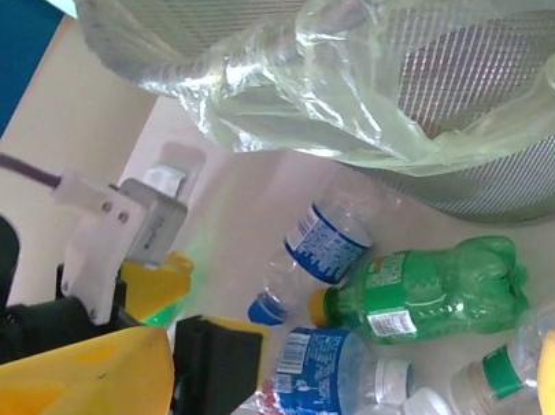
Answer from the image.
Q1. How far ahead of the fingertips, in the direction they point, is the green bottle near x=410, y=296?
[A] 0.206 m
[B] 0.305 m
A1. A

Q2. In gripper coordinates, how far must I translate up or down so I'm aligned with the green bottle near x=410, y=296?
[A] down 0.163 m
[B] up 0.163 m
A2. A

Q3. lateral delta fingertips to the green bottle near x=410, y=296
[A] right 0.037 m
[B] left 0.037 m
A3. A

